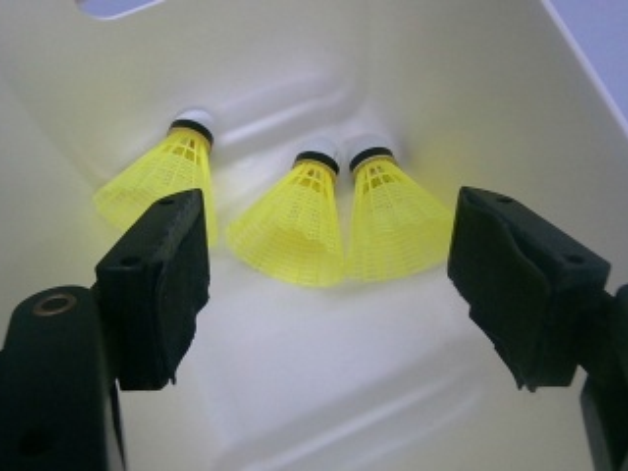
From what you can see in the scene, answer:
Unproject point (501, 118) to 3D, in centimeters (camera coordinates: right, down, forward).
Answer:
(7.0, -4.4, 16.2)

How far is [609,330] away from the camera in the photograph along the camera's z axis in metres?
0.070

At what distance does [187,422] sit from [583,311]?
0.219 metres

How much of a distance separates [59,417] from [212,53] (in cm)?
21.6

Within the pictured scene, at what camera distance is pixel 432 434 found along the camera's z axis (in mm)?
238

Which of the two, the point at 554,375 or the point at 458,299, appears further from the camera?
the point at 458,299

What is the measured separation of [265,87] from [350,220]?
0.102 m

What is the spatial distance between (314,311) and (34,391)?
0.656 feet

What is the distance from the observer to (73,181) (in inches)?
8.44

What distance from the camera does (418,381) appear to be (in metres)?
0.243

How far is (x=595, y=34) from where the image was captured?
300 mm

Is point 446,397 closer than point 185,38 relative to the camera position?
No

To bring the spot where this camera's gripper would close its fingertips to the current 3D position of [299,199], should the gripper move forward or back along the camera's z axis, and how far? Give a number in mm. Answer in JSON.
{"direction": "forward", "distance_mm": 108}

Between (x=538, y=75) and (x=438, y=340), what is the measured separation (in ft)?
0.519

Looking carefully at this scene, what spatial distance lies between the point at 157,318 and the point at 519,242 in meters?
0.070

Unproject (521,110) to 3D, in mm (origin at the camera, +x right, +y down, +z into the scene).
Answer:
(72, -44, 150)

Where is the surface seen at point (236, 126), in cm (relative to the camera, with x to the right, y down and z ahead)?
(-4.9, -6.8, 26.5)

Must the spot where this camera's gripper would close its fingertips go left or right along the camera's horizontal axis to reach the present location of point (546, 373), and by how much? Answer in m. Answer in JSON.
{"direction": "right", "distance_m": 0.042}

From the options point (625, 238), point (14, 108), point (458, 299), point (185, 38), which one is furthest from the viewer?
point (458, 299)

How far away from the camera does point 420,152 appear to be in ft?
0.761

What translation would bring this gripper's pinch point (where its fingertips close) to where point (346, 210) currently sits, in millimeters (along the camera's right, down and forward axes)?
(17, -10, 140)

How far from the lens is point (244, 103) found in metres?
0.265

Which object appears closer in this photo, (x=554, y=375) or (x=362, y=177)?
(x=554, y=375)

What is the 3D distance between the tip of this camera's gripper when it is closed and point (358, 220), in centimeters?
12.1

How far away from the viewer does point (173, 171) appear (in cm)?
21.5

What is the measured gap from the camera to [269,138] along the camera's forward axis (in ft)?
0.874

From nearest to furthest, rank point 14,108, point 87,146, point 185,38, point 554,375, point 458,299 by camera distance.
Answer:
point 554,375 → point 14,108 → point 185,38 → point 87,146 → point 458,299
